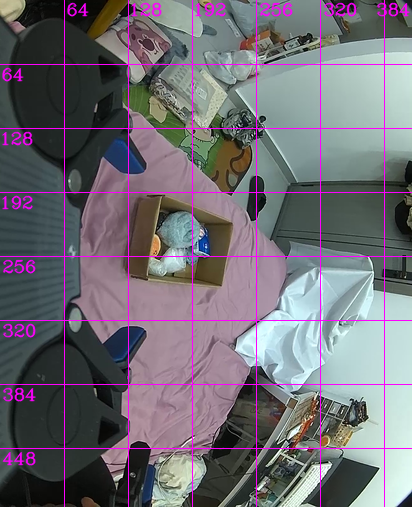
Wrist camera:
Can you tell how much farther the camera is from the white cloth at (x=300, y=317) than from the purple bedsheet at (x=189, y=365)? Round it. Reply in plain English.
The distance from the camera to the white cloth at (x=300, y=317) exceeds that to the purple bedsheet at (x=189, y=365) by 30 cm.

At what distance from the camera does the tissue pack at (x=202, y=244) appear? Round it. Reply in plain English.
The range from the camera to the tissue pack at (x=202, y=244) is 53 cm.

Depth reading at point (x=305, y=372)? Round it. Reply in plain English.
The picture puts point (x=305, y=372) at a depth of 80 cm.

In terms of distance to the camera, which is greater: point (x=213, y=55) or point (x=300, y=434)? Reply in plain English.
As for point (x=213, y=55) and point (x=300, y=434), the farther away is point (x=213, y=55).

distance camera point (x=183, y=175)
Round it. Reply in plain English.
The depth at point (x=183, y=175) is 53 cm.

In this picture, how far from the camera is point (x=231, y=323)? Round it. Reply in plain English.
The depth at point (x=231, y=323) is 69 cm.

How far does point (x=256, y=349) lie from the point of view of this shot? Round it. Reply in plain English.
The estimated depth of point (x=256, y=349) from the camera is 80 cm.

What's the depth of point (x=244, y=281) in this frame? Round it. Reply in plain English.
Point (x=244, y=281) is at a depth of 72 cm.

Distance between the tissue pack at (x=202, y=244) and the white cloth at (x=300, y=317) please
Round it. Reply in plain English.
The direct distance between the tissue pack at (x=202, y=244) and the white cloth at (x=300, y=317) works out to 62 cm.

